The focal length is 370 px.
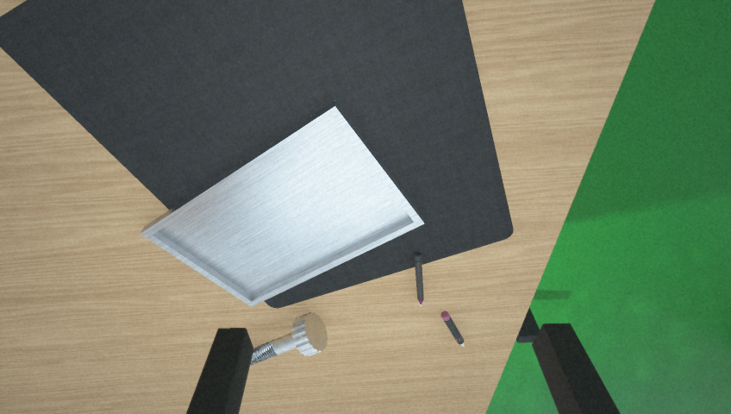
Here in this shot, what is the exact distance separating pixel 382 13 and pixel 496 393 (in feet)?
8.693

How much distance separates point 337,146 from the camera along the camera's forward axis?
0.306m

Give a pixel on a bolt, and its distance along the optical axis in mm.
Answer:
(301, 338), 429 mm

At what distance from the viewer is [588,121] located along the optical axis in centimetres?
30.7

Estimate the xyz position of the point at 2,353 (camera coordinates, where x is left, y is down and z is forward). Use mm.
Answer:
(485, 195, 493)

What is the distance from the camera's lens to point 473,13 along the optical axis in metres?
0.250

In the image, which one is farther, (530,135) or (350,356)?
(350,356)

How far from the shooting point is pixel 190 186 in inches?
12.99

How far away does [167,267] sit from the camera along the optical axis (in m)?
0.399

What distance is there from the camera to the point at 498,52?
0.267 m

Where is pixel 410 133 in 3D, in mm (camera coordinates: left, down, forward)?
(-37, -61, 305)

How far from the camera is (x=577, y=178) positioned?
0.346 metres

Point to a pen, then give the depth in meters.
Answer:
(419, 277), 0.414 meters

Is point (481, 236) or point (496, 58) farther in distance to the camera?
point (481, 236)

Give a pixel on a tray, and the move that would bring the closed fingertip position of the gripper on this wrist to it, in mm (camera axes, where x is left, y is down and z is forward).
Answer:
(289,211), offset (81, -35, 237)

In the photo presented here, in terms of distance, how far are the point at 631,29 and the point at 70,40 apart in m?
0.387

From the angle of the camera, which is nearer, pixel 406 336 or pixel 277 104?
pixel 277 104

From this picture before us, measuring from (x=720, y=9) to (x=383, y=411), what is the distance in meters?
1.265

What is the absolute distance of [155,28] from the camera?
0.807 ft

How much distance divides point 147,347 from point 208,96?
15.48 inches
